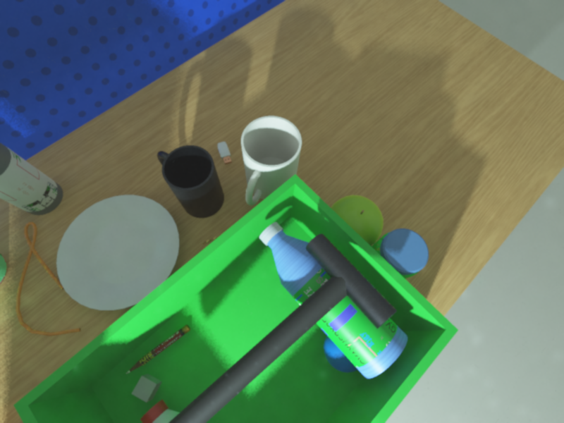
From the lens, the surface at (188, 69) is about 62 cm away.
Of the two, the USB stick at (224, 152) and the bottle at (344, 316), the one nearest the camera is the bottle.
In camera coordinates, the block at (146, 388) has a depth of 40 cm.
